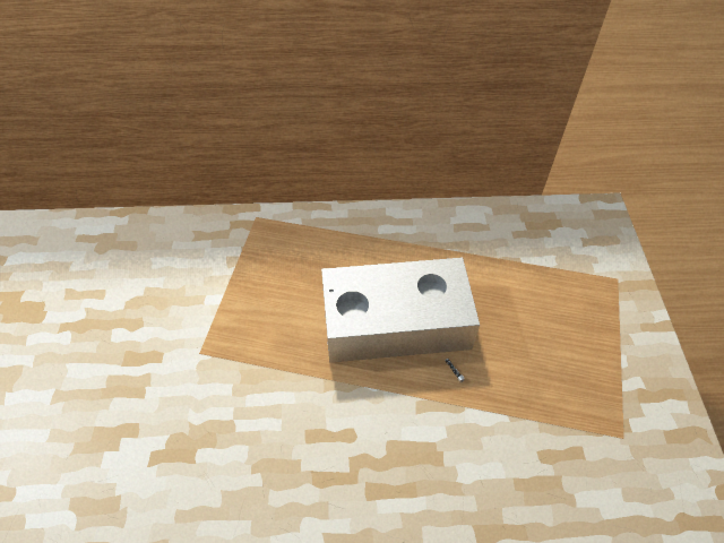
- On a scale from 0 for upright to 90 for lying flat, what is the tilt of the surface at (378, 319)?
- 90°
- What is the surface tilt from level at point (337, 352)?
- 90°
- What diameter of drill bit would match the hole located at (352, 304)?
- 4 cm
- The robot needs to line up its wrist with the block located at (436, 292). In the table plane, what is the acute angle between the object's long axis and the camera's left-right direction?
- 6°
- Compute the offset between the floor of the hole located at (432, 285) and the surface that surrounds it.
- 2 cm
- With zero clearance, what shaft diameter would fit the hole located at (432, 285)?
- 4 cm
